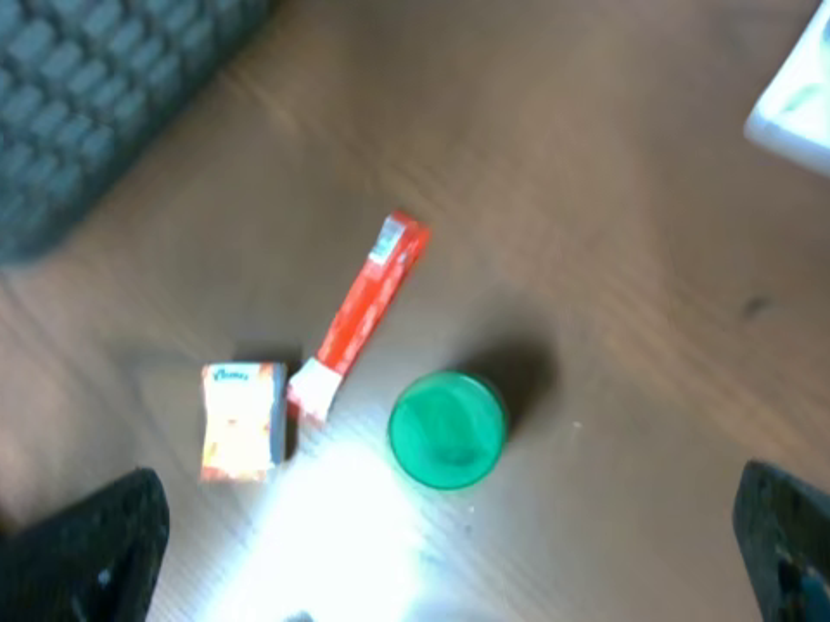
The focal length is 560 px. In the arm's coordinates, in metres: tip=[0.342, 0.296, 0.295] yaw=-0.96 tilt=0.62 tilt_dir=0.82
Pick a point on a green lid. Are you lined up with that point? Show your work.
Green lid: pixel (448, 424)
Where the gripper would land, going straight down: (499, 442)
Error right in the picture ≈ -0.028 m
Error up in the picture ≈ 0.010 m
Picture right, in the arm's axes = (cos(yaw), sin(yaw)) = (cos(-0.96), sin(-0.96)) = (0.574, -0.819)
Picture up, in the arm's axes = (-sin(yaw), cos(yaw)) = (0.819, 0.574)
Move = error right × picture right + error up × picture up = -0.028 × (0.574, -0.819) + 0.010 × (0.819, 0.574) = (-0.008, 0.029) m
Goal = tip + move = (0.342, 0.296) + (-0.008, 0.029) = (0.334, 0.325) m
Length of the move = √((-0.008)² + 0.029²) = 0.030 m
Lined up (within 0.02 m)? 0.030 ≥ 0.02, so no
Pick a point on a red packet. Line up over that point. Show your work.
Red packet: pixel (402, 239)
Where the gripper would land, going straight down: (499, 442)
Error right in the picture ≈ -0.073 m
Error up in the picture ≈ 0.139 m
Picture right, in the arm's axes = (cos(yaw), sin(yaw)) = (cos(-0.96), sin(-0.96)) = (0.574, -0.819)
Picture up, in the arm's axes = (-sin(yaw), cos(yaw)) = (0.819, 0.574)
Move = error right × picture right + error up × picture up = -0.073 × (0.574, -0.819) + 0.139 × (0.819, 0.574) = (0.072, 0.140) m
Goal = tip + move = (0.342, 0.296) + (0.072, 0.140) = (0.414, 0.436) m
Length of the move = √(0.072² + 0.140²) = 0.157 m
Lined up already (within 0.02 m)? 0.157 ≥ 0.02, so no
